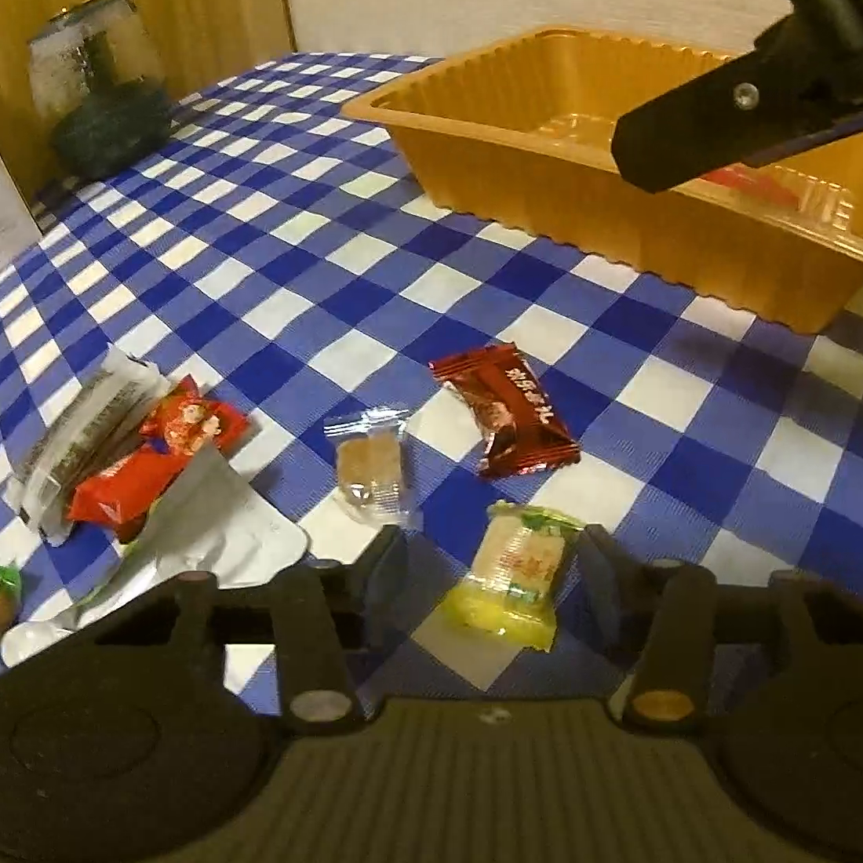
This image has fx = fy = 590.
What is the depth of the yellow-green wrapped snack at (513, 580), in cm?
16.1
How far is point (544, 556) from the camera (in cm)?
15.0
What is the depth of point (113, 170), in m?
0.413
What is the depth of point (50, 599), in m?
0.164
